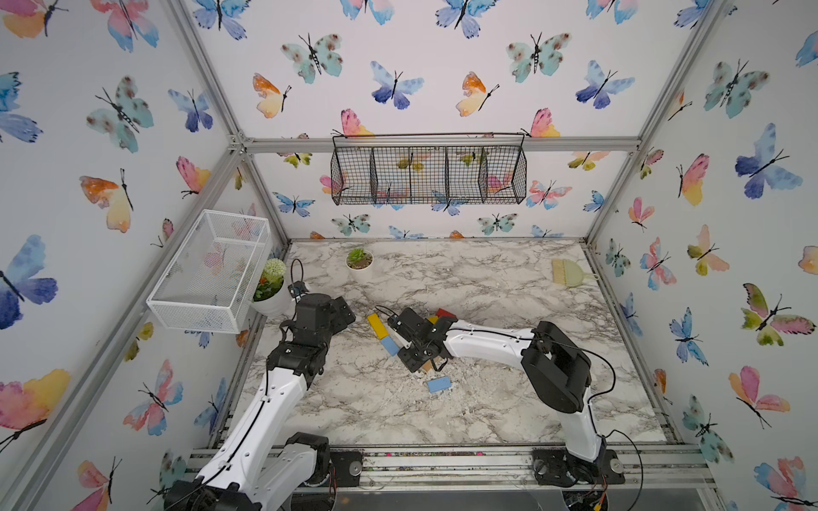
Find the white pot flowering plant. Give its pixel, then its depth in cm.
(272, 294), 95.9 cm
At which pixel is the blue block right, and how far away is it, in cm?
(442, 383), 88.0 cm
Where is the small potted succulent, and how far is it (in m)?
(359, 261), 1.056 m
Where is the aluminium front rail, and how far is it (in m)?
(689, 466), 0.768 m
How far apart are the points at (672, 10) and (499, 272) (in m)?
0.782
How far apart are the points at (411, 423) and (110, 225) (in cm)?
76.5
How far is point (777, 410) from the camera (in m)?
0.602
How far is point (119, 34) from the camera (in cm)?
61.3
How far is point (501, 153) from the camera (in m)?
0.956
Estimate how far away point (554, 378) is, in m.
0.498
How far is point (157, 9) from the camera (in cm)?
68.6
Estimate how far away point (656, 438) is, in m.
0.801
